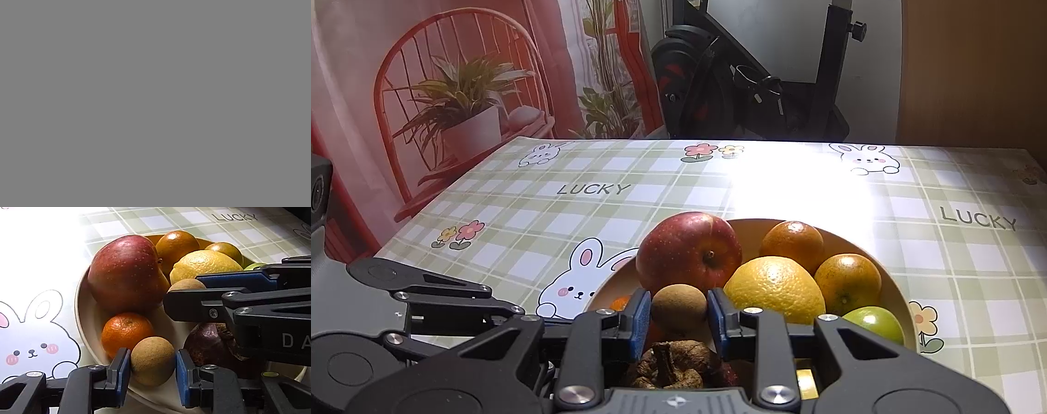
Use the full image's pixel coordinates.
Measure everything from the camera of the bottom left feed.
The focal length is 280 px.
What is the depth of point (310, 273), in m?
0.15
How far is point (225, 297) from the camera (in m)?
0.13
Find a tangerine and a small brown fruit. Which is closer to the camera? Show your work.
Tangerine: pixel (126, 330), depth: about 18.1 cm
Small brown fruit: pixel (151, 360), depth: about 14.1 cm
Depths: 14.1 < 18.1
Closer: small brown fruit
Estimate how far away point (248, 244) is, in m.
0.36
